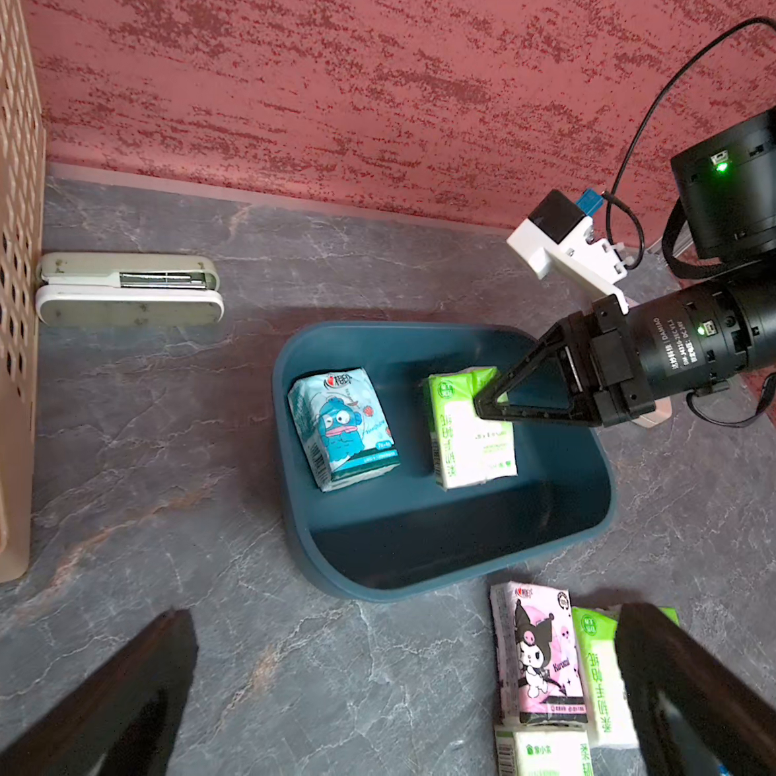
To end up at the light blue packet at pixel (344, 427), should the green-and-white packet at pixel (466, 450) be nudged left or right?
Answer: left
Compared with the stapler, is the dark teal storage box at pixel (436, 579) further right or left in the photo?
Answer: right
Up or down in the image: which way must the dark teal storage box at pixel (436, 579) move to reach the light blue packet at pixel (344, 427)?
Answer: up
